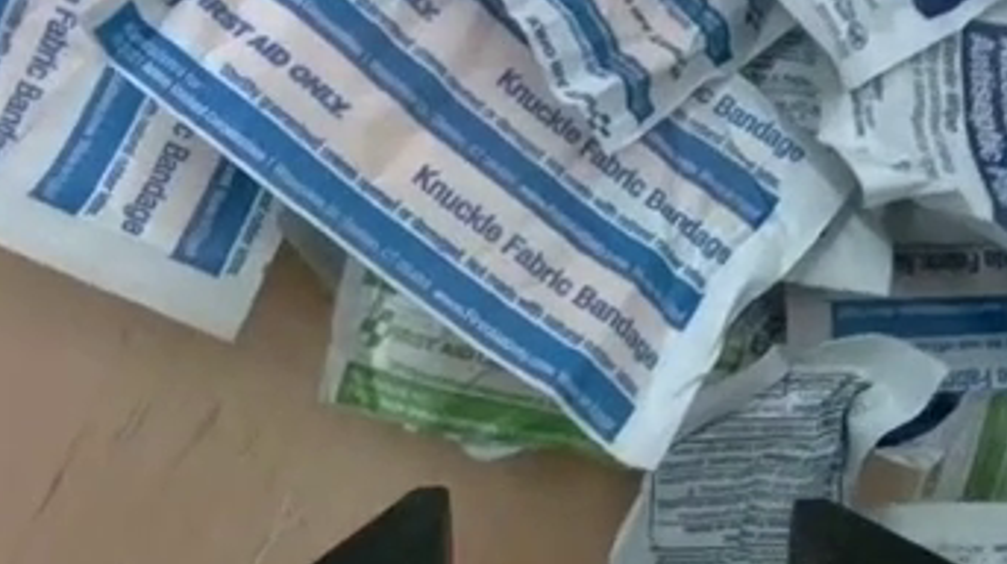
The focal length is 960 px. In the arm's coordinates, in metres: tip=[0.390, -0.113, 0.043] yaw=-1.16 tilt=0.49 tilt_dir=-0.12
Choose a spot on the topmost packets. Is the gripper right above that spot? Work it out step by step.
Topmost packets: pixel (477, 98)
Going straight down, the gripper lands at: (556, 514)
Error right in the picture ≈ -0.016 m
Error up in the picture ≈ 0.054 m
Picture right, in the arm's axes = (cos(yaw), sin(yaw)) = (cos(-1.16), sin(-1.16)) = (0.399, -0.917)
Picture up, in the arm's axes = (-sin(yaw), cos(yaw)) = (0.917, 0.399)
Move = error right * picture right + error up * picture up = -0.016 * (0.399, -0.917) + 0.054 * (0.917, 0.399) = (0.043, 0.036) m
Goal = tip + move = (0.390, -0.113) + (0.043, 0.036) = (0.433, -0.077) m
Length of the move = sqrt(0.043^2 + 0.036^2) = 0.056 m
Lined up (within 0.02 m)? 0.056 >= 0.02, so no
